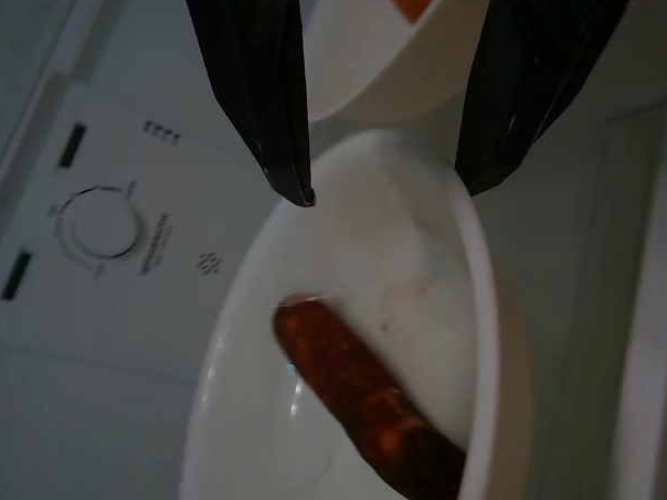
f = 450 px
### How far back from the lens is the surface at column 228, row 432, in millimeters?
175

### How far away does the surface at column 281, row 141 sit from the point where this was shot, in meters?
0.074

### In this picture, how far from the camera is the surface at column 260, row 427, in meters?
0.175

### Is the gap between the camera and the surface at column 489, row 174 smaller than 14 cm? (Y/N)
Y

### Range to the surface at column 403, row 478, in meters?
0.127

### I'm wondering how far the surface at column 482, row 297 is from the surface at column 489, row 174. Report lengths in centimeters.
2.4

